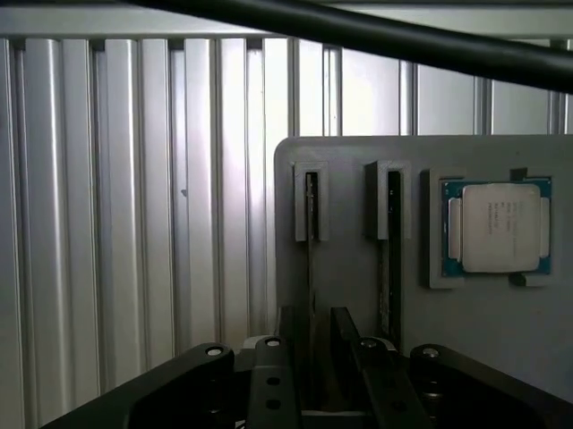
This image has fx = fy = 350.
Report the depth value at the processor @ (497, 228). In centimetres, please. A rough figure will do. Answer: Roughly 16 cm.
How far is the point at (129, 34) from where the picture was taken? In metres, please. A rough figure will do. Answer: The point at (129, 34) sits about 0.18 m away.
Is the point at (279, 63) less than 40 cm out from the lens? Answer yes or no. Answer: yes
